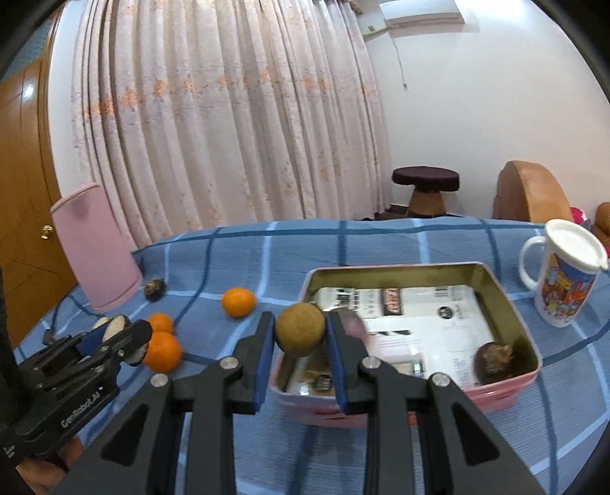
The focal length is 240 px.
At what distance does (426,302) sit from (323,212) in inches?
60.07

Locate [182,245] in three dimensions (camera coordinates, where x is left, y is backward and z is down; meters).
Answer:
(0.207, -0.385, -0.027)

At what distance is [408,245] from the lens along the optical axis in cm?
27.0

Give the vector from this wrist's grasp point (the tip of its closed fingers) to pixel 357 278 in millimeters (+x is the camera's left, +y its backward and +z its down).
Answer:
(-65, -124, -17)

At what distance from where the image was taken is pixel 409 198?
7.519ft

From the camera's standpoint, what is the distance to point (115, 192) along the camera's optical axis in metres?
0.720

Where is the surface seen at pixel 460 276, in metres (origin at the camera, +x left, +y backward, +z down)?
(-0.186, -0.220, 0.018)

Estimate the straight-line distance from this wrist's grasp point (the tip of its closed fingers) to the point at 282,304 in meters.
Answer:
0.157

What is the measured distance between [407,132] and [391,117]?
0.759 ft

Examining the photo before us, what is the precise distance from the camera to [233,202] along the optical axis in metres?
1.225

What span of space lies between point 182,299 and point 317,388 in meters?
0.251

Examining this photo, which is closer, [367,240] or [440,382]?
[440,382]

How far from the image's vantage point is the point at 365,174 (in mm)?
1999

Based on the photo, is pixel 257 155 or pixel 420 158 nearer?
pixel 257 155

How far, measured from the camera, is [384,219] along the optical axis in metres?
2.229

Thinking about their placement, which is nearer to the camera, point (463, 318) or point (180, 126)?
point (463, 318)

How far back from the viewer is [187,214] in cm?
101.6

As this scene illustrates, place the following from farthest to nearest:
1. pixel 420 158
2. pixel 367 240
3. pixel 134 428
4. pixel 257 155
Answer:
pixel 420 158 → pixel 257 155 → pixel 367 240 → pixel 134 428

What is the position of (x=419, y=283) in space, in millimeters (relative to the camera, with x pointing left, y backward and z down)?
(-137, -239, 25)

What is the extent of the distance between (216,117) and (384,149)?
174.9 cm

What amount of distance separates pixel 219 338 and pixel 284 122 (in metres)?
1.392

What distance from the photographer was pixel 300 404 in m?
0.129

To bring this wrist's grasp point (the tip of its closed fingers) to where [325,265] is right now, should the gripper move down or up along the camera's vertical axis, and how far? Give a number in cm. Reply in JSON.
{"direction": "up", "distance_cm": 3.0}

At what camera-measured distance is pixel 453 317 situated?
204 mm

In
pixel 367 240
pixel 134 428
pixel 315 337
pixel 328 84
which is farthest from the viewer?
pixel 328 84

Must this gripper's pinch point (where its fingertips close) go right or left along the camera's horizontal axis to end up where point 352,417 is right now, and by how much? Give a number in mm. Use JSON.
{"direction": "right", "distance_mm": 35}

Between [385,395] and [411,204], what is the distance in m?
2.110
